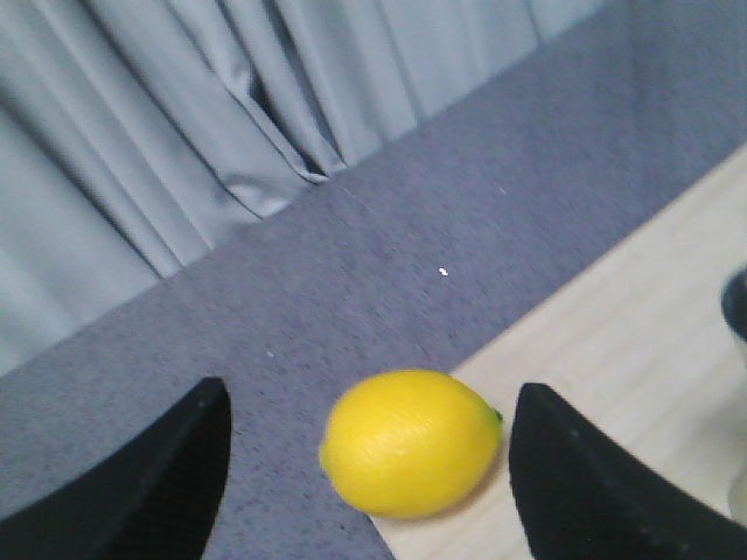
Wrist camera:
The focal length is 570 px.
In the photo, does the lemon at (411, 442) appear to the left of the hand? nope
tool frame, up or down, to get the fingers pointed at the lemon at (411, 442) down
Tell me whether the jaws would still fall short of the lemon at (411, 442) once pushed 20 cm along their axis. nope
